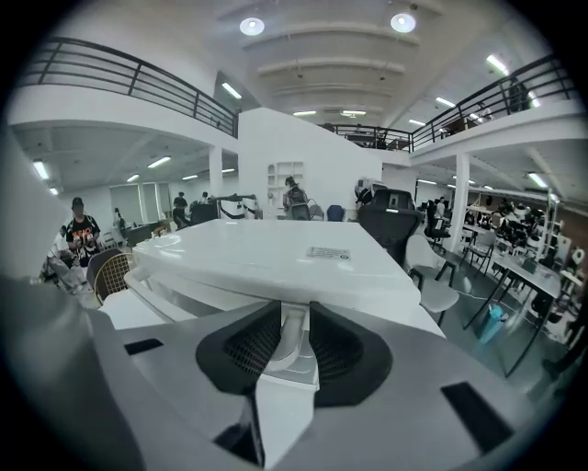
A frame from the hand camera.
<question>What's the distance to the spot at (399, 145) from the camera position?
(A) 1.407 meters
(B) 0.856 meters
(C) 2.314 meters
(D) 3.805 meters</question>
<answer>D</answer>
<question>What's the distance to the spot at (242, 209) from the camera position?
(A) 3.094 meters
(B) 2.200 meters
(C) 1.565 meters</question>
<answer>A</answer>
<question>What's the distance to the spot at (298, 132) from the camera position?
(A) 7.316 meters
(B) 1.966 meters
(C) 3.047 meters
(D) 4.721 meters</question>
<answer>C</answer>
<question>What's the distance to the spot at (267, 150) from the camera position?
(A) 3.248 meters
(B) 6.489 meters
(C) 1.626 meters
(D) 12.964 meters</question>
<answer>A</answer>
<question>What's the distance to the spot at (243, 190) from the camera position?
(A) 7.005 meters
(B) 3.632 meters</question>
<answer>B</answer>
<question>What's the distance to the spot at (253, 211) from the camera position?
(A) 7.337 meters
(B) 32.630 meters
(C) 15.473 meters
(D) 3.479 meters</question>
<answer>D</answer>
